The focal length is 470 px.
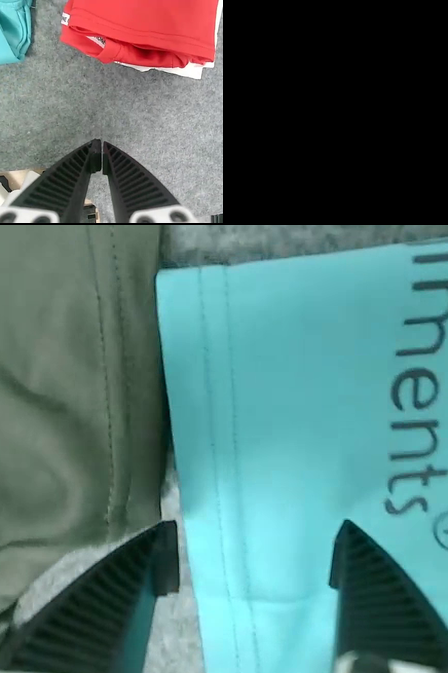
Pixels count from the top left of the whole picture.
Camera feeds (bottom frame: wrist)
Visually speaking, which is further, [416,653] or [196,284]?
[196,284]

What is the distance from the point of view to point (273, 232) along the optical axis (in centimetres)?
12.2

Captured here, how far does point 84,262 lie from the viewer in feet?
0.388

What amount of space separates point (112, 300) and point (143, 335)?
0.012 m

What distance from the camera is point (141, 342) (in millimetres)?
128

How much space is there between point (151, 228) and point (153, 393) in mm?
43

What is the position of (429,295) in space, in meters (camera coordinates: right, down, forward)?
(0.047, -0.035, 0.111)

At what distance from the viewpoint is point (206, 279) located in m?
0.118

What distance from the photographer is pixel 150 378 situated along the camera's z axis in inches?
5.25

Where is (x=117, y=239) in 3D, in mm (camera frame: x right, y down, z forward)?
(-27, -52, 117)

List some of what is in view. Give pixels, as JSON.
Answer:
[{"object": "creased olive garment", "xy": [11, 362]}]

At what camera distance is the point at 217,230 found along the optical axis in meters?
0.121

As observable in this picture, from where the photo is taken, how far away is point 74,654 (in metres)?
0.086

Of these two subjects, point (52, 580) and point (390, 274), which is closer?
point (390, 274)

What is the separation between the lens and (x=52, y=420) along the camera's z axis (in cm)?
13.1

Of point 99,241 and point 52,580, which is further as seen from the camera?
point 52,580

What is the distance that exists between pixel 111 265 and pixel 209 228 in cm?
2.7
